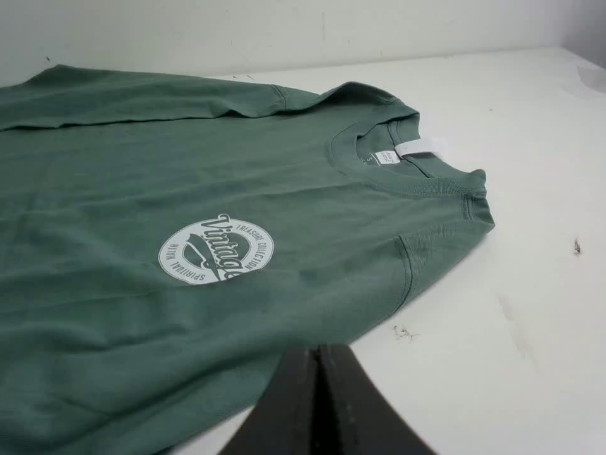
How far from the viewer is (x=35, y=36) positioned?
45.0 centimetres

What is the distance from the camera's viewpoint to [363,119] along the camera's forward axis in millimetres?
436

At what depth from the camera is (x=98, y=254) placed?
0.28m

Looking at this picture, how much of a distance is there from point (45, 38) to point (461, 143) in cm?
33.3

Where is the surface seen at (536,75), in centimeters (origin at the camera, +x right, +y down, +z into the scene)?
(21.1, -13.7, 52.3)

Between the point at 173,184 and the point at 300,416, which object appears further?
the point at 173,184

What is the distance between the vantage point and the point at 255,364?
22.8 centimetres

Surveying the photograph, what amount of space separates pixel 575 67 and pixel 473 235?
1.007 feet

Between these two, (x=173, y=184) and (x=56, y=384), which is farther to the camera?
(x=173, y=184)

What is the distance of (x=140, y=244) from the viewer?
11.55 inches

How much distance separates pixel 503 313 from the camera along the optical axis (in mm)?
279

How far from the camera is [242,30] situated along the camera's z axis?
50.8 centimetres

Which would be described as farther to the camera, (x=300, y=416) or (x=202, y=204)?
(x=202, y=204)

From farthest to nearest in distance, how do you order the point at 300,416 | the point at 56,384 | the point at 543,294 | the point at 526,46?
the point at 526,46
the point at 543,294
the point at 56,384
the point at 300,416

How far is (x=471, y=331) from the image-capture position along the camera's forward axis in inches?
10.68

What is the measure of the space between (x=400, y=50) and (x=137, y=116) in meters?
0.27

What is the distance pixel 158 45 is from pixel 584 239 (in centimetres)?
36.1

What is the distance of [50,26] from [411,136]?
291 millimetres

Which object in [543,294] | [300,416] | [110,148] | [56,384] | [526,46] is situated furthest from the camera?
[526,46]

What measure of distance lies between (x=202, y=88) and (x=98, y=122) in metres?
0.08

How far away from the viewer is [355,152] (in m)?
0.39

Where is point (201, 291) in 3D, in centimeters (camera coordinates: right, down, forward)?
(-4.6, 2.9, 26.0)

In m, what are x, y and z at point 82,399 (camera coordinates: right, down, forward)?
(-0.080, 0.062, 0.206)
